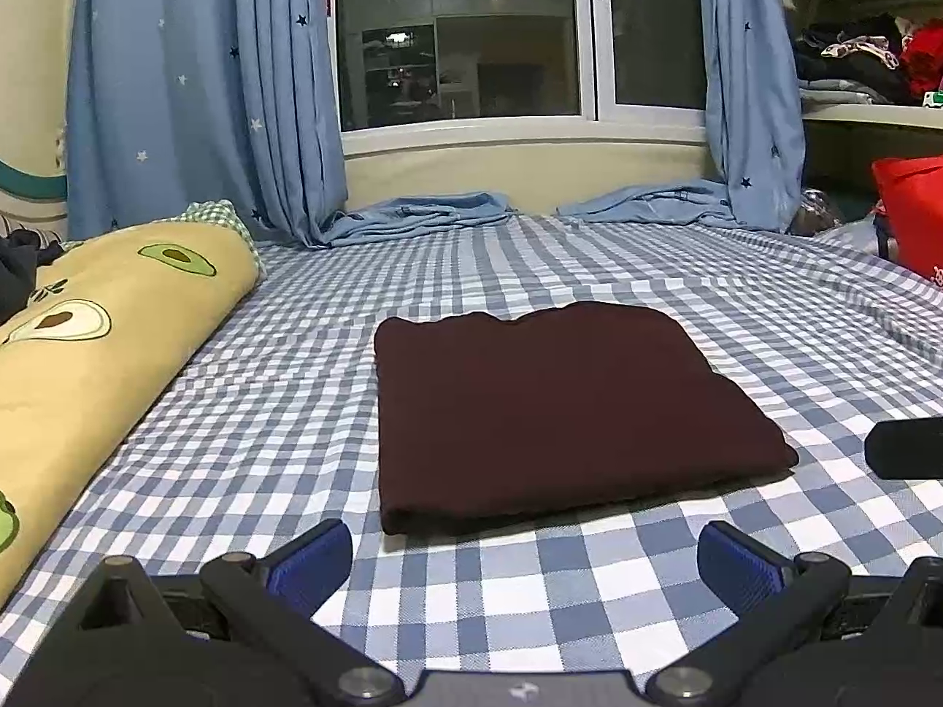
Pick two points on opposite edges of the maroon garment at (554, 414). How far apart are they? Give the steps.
Physical size ≈ 28.5 cm
Edges: (379, 429), (749, 398)
Size in the image = √((749 - 379)² + (429 - 398)²) = 371 px
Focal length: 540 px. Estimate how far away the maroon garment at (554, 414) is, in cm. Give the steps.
Distance from the camera = focal length · physical size / size in the image = 540 · 28.5 / 371 = 41.5 cm
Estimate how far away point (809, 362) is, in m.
0.547
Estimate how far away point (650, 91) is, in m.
1.573
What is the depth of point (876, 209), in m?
1.119
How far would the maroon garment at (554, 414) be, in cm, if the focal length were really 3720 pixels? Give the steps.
Distance from the camera = focal length · physical size / size in the image = 3720 · 28.5 / 371 = 285.8 cm
